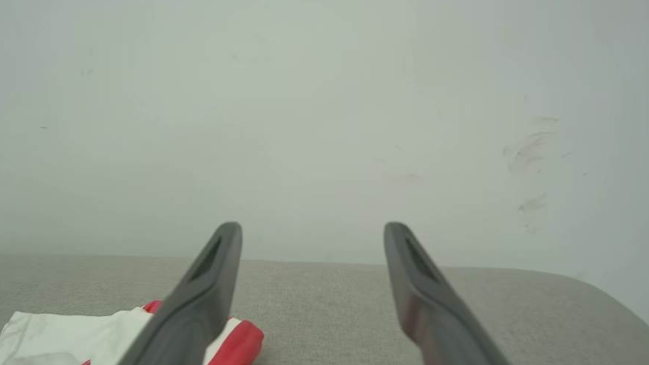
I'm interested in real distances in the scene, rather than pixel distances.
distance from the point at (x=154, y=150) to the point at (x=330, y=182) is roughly 314 mm
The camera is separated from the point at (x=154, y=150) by 628 mm.
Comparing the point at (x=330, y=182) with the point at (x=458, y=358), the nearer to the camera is the point at (x=458, y=358).
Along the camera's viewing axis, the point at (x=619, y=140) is 592 mm out.
